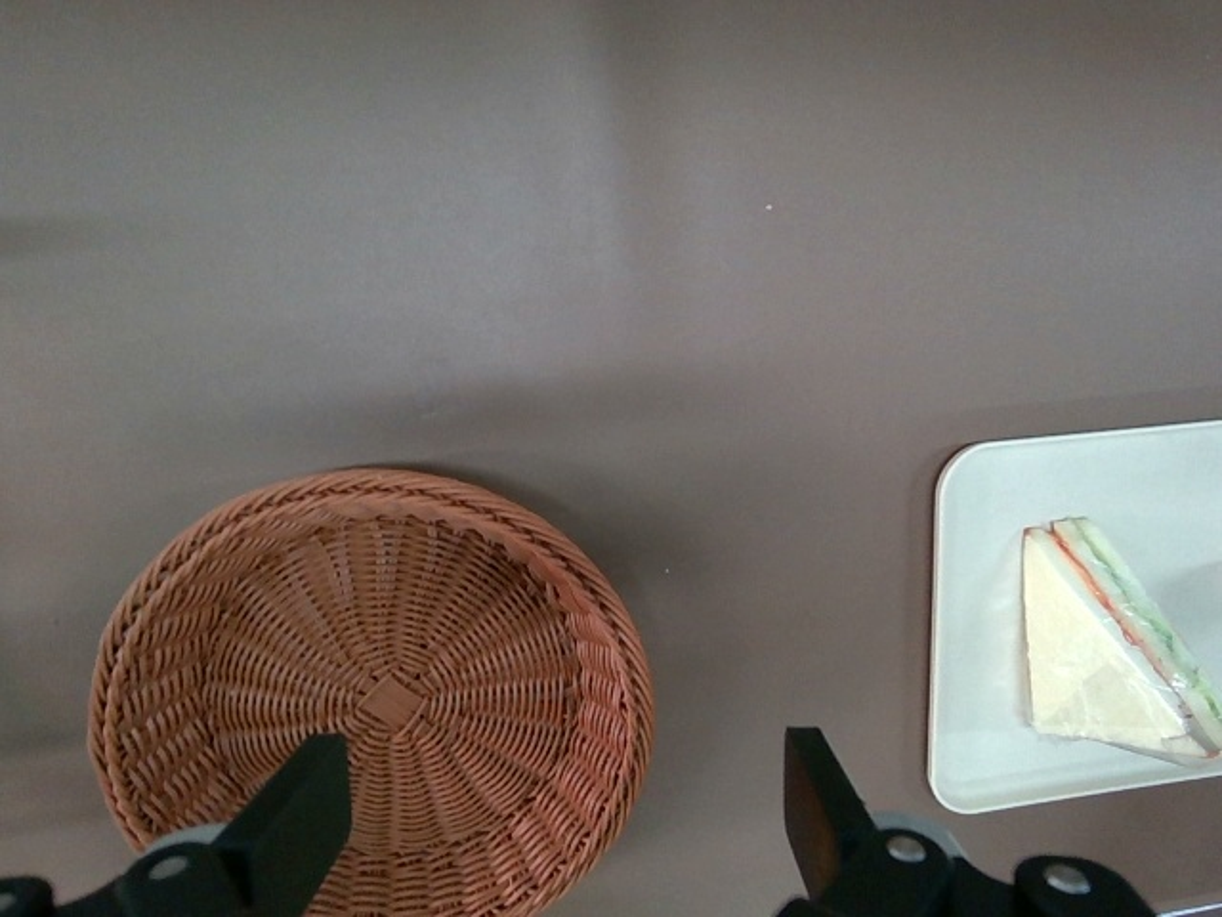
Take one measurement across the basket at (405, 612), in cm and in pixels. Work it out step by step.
Real size: about 29.1 cm
Opposite edges: (94, 693), (650, 693)
Size in pixels = 650 - 94 = 556 px
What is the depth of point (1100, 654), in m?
0.45
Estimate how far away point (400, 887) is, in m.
0.45
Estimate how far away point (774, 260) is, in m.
0.43
